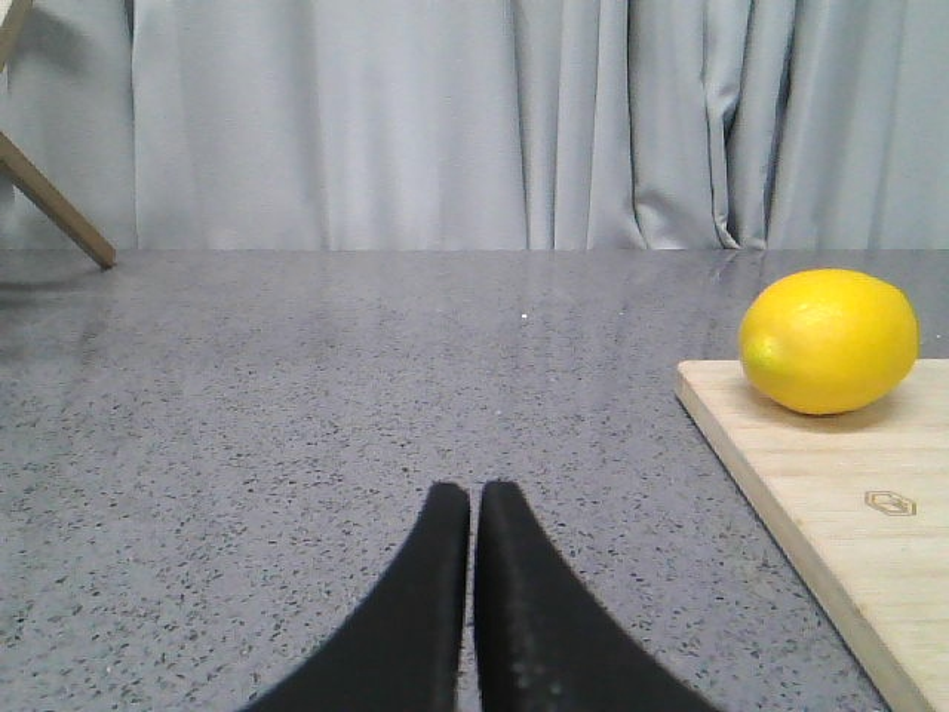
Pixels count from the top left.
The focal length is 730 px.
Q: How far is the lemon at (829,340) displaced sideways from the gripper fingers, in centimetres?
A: Right by 14.8 centimetres.
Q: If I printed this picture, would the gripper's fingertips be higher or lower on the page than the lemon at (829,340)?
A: Lower.
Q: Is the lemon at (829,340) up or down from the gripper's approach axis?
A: Down.
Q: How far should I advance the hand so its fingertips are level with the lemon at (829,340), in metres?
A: About 0.181 metres.
